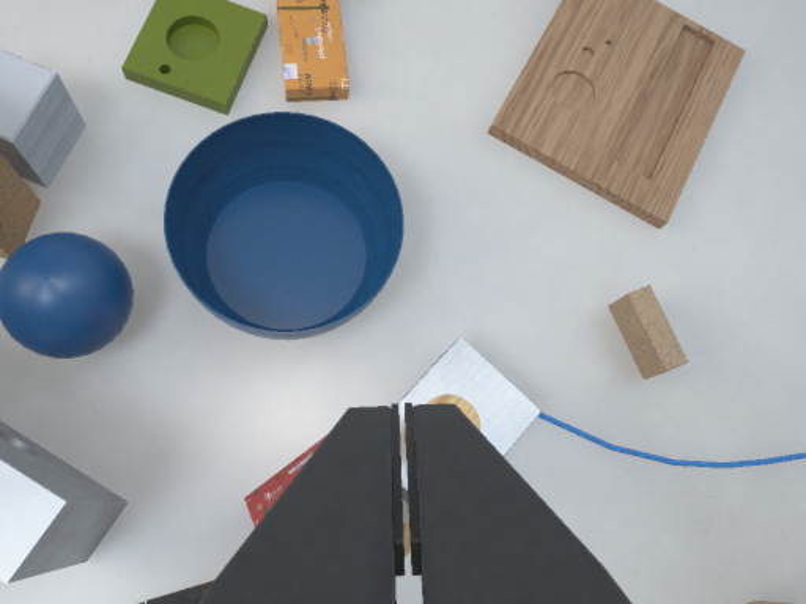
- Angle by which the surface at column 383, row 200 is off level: 79 degrees
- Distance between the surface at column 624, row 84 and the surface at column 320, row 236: 23 cm
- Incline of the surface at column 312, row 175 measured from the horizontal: 63 degrees
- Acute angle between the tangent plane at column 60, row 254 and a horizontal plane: 25 degrees
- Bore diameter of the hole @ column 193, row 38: 3 cm
